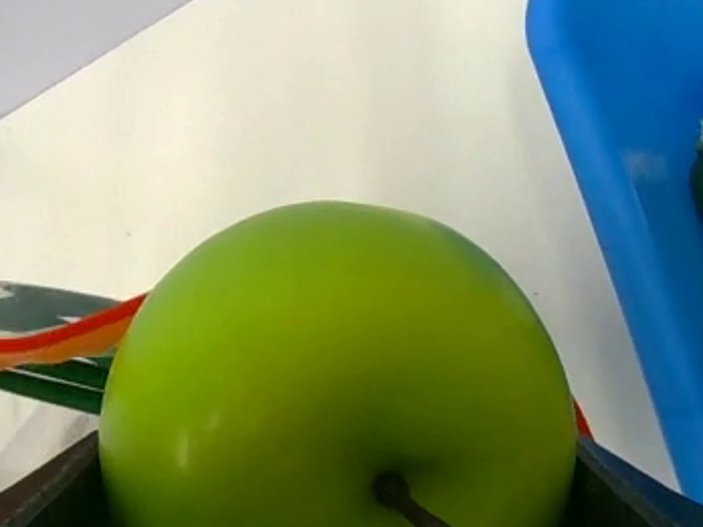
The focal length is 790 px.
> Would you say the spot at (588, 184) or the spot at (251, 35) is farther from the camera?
the spot at (251, 35)
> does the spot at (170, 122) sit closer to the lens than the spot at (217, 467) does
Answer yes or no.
no
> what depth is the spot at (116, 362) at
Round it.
around 12 centimetres
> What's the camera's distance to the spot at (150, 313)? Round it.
around 12 centimetres
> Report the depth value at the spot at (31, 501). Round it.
around 10 centimetres
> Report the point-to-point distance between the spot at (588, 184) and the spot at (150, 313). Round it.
around 22 centimetres
